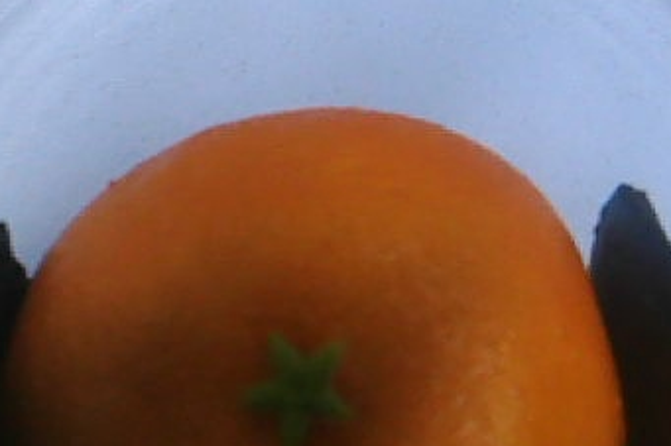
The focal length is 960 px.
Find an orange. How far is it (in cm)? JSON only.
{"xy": [311, 374], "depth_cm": 8.3}
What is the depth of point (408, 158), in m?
0.10
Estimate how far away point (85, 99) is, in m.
0.21
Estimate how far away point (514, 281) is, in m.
0.09
